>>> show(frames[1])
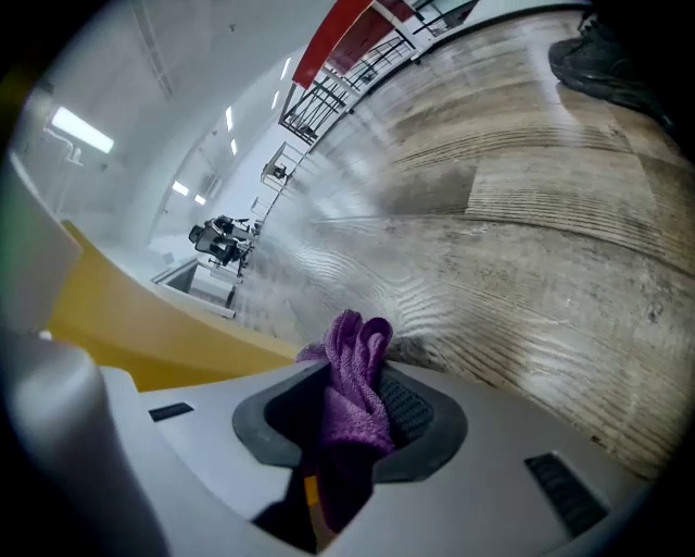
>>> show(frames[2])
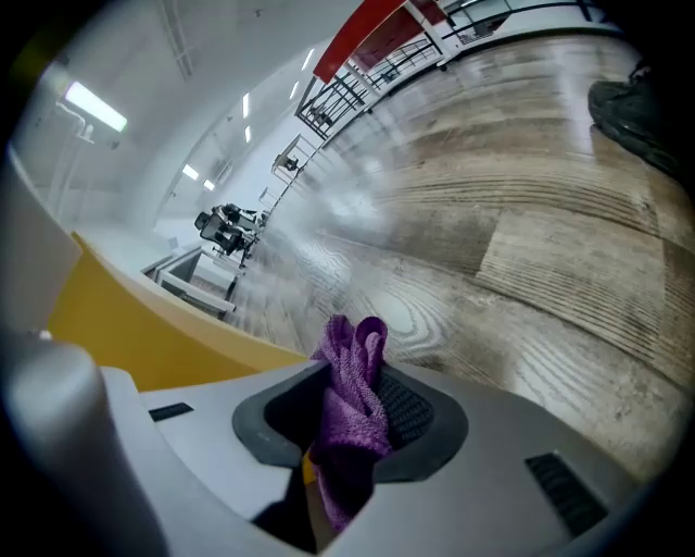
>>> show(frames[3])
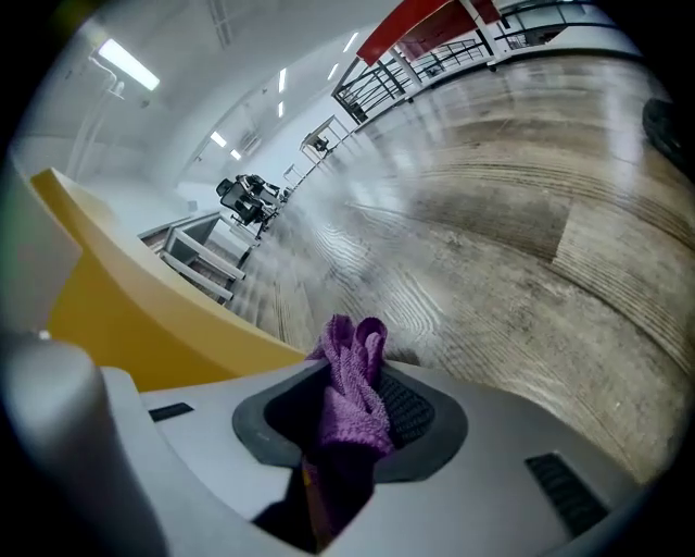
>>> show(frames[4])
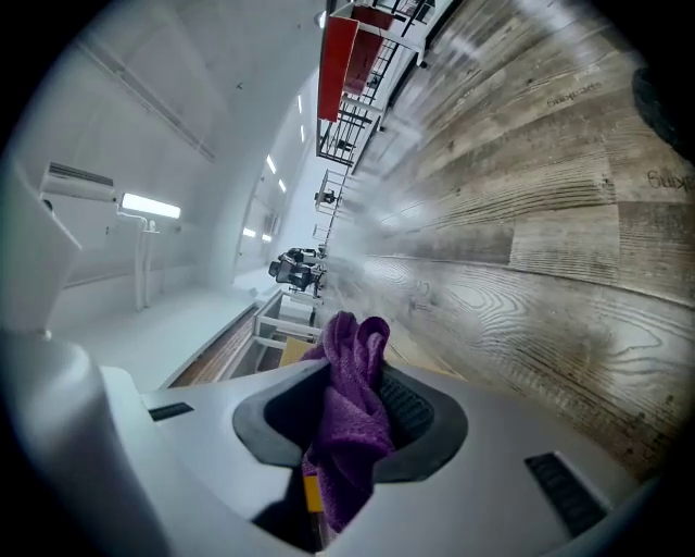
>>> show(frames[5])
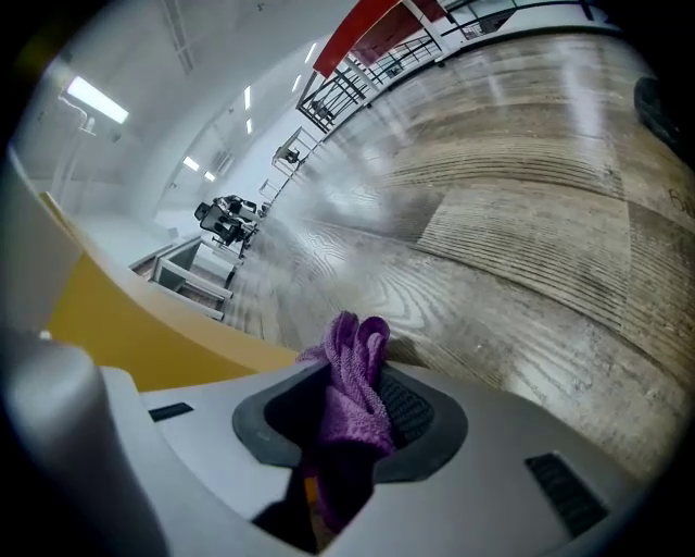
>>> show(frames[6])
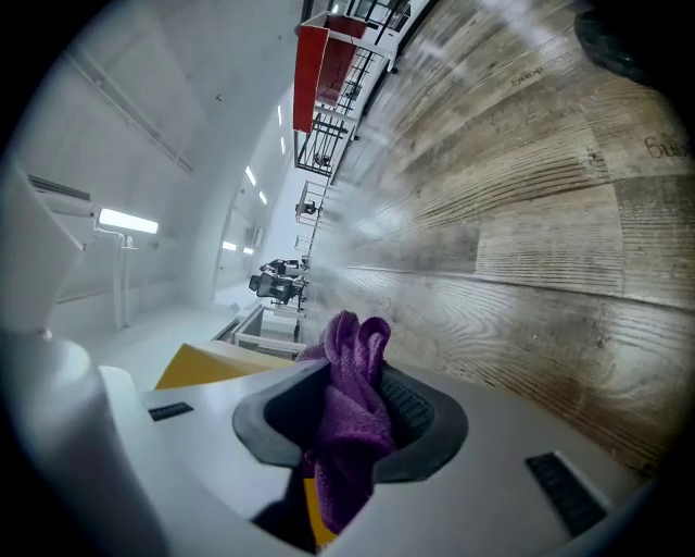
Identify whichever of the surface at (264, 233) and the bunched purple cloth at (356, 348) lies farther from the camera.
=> The surface at (264, 233).
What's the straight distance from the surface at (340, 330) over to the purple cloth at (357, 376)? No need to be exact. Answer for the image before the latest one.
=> 0.03 meters.
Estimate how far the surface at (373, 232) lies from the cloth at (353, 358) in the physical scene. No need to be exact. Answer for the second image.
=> 0.21 meters.
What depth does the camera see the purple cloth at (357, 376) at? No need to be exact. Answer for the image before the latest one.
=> 0.09 meters.
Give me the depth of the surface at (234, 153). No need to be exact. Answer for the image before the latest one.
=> 3.14 meters.
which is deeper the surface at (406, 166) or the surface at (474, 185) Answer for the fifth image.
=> The surface at (406, 166).
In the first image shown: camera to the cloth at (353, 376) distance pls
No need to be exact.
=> 0.09 meters.
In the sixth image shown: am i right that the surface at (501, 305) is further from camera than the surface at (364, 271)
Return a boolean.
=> False
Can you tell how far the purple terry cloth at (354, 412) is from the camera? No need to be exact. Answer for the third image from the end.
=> 0.08 meters.
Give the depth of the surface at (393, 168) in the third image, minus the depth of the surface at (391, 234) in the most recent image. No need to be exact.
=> -0.08 meters.
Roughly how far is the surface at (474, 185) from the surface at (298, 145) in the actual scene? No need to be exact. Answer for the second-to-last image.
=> 4.98 meters.
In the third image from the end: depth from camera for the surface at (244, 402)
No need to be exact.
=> 0.05 meters.
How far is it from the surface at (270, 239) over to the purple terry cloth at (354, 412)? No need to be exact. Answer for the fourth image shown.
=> 5.29 meters.
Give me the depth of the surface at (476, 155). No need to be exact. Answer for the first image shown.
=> 0.13 meters.
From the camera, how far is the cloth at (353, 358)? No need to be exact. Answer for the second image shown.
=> 0.10 meters.
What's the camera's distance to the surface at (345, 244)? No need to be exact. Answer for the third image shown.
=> 0.30 meters.
